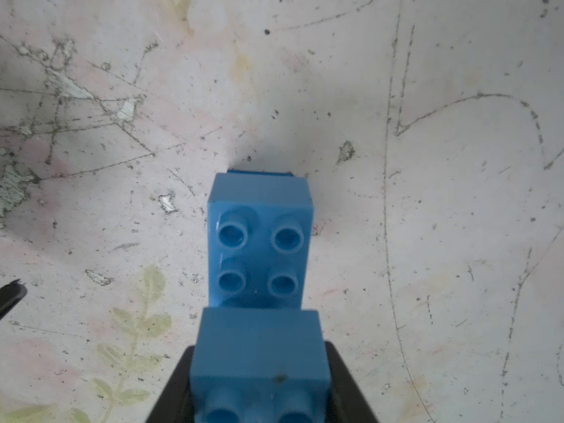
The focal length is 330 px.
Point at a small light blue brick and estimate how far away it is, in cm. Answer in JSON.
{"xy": [259, 367], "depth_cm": 7.5}
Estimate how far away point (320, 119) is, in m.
0.143
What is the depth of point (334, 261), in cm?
17.3
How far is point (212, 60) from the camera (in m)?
0.135
